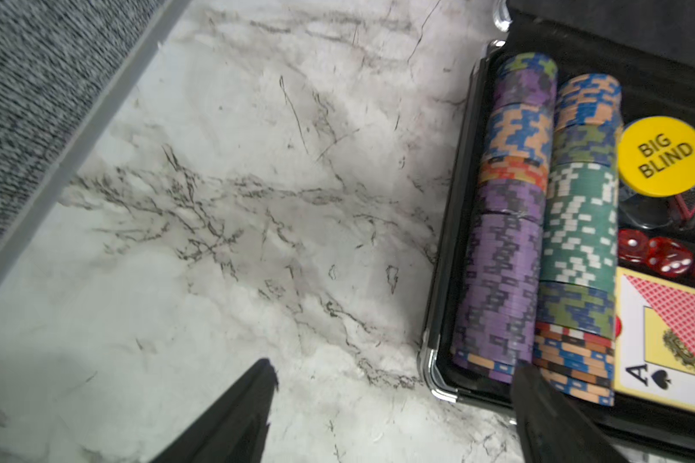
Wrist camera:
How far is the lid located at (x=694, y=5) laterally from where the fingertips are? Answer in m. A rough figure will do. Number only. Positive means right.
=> +0.20
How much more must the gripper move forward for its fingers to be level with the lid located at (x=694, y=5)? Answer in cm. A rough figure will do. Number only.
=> 16
